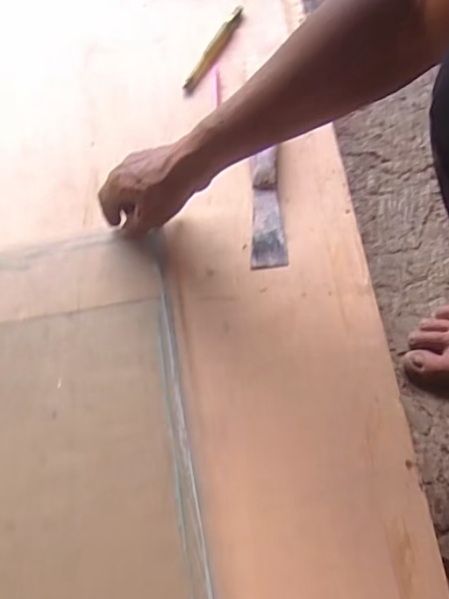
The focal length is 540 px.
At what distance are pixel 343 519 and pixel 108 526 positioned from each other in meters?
0.212

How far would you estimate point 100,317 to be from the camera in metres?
0.575

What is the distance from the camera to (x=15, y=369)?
54.9cm

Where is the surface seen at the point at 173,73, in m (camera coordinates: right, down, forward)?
(-0.071, -0.310, 0.766)

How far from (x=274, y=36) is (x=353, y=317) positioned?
1.408 feet

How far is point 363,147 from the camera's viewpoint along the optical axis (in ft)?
2.370

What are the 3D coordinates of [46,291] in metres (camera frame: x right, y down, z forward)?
(-0.192, -0.008, 0.589)

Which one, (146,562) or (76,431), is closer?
(146,562)

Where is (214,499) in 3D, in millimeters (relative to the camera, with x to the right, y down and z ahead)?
(-9, 181, 481)

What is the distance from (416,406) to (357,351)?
0.090 metres

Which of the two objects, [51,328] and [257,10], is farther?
[257,10]

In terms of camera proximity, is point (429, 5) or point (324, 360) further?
point (324, 360)

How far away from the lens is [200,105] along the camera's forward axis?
0.720 m

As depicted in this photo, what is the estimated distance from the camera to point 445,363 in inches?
21.83

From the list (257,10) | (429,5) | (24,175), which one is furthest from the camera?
(257,10)

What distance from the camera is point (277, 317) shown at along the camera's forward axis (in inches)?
22.31

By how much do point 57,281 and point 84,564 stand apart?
289 millimetres

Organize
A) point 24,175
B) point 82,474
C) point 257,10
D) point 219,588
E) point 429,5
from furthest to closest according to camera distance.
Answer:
point 257,10 → point 24,175 → point 82,474 → point 219,588 → point 429,5

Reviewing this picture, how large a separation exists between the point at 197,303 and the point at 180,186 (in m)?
0.130

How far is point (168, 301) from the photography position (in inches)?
22.82

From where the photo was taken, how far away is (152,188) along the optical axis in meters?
0.509

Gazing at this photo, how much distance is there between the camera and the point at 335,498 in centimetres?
48.4

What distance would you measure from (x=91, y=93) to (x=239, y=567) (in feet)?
1.915
